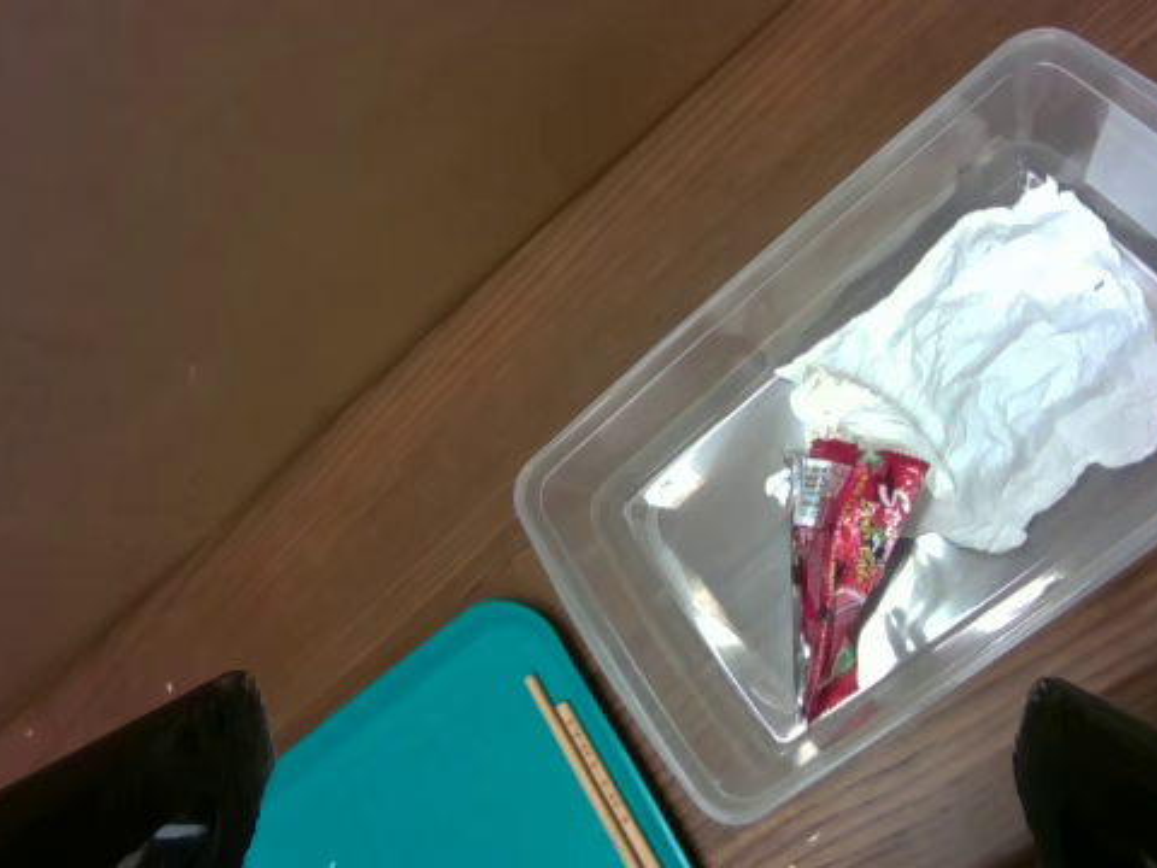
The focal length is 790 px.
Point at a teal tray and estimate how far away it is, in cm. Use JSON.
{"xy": [430, 782], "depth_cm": 48.2}
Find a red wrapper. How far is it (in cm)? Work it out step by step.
Location: (856, 485)
Endpoints: (802, 685), (865, 452)
Size in pixels = √((865 − 802)² + (685 − 452)²) = 241 px
Actual size ≈ 11.5 cm
Depth = focal length × actual size ÷ size in pixels = 790 × 11.5 ÷ 241 = 37.7 cm
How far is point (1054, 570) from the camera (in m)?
0.37
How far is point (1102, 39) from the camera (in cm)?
41.1
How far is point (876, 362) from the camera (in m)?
0.41
